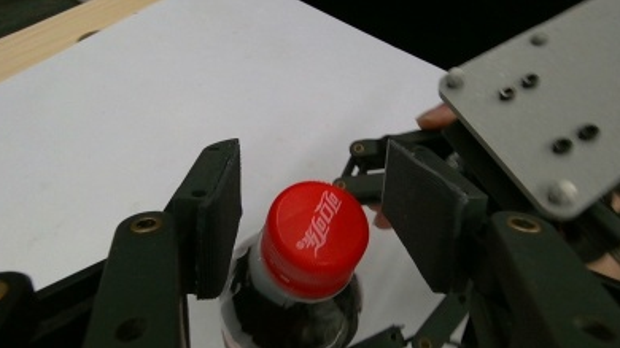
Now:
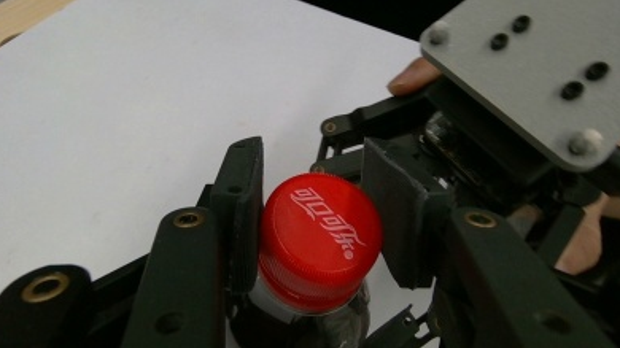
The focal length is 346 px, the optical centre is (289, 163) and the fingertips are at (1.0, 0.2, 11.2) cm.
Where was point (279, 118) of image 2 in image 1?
[315, 137]
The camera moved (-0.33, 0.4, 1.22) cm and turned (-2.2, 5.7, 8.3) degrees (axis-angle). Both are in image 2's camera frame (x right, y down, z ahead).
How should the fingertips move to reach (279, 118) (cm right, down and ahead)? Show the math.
Match in image 1: (315, 137)
Lens distortion: small
Corrected for the turn = (315, 137) rotated by (2.2, -5.7, -8.3) degrees = (276, 123)
Disparity in y = 123 - 118 = 5 px, too small to triangulate
Depth ≈ 35.2 cm
Right of the camera = (x - centre x) * depth / focal length = (279 - 289) * 35.2 / 346 = -1.0 cm
Down from the camera = (y - centre y) * depth / focal length = (118 - 163) * 35.2 / 346 = -4.6 cm
From the fingertips = (right, down, depth) - fingertips = (-1.0, -4.6, 35.2) - (1.0, 0.2, 11.2) = (-2.0, -4.8, 24.0) cm
If I closed now, would that point be between the fingertips? no
